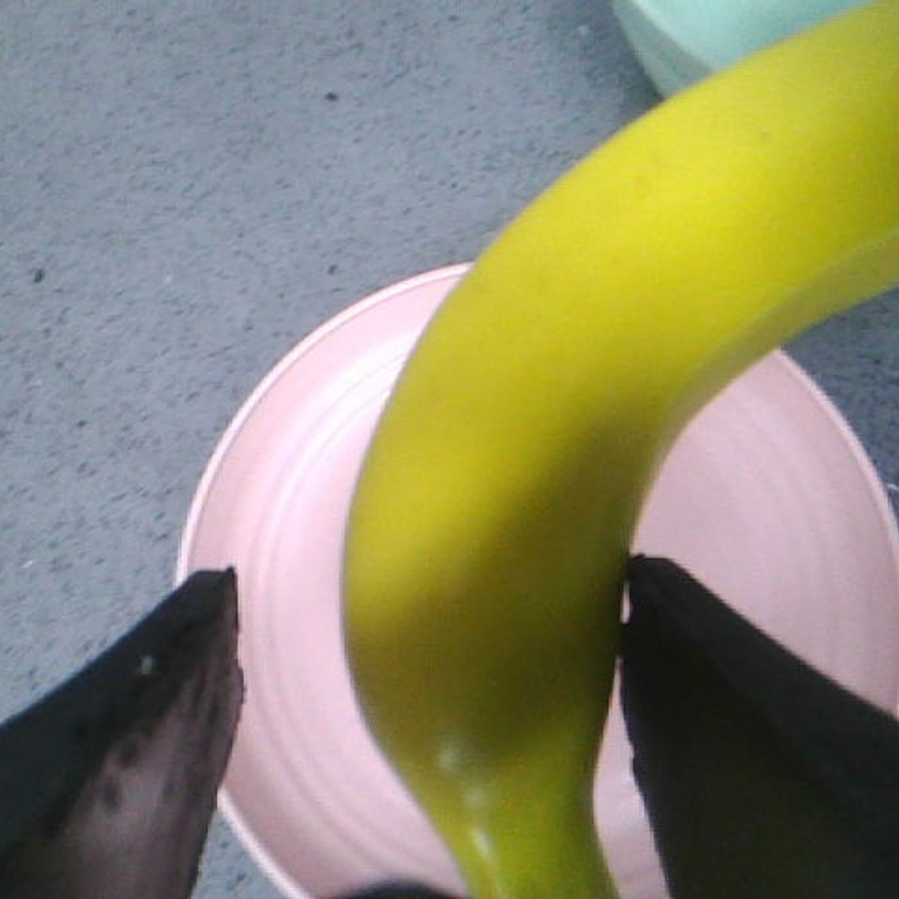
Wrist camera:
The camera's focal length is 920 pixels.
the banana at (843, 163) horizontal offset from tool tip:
Right: 48 millimeters
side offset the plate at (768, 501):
Right: 100 millimeters
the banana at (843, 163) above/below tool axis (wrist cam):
Up: 61 millimeters
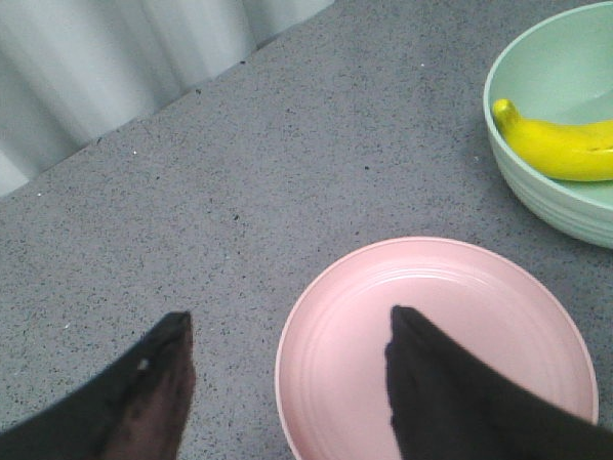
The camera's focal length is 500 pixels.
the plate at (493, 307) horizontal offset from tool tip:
Right: 148 millimeters
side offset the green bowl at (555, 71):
Right: 216 millimeters
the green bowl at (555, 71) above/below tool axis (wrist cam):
Up: 45 millimeters
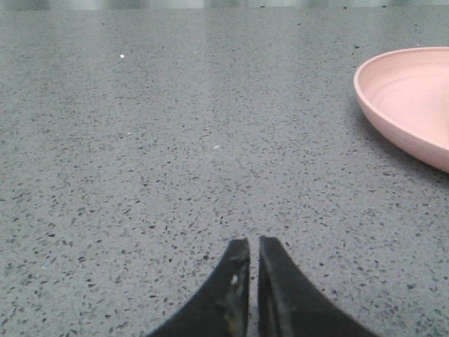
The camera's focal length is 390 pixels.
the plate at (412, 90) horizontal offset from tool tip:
Right: 127 millimeters
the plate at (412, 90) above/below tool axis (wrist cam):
Up: 25 millimeters
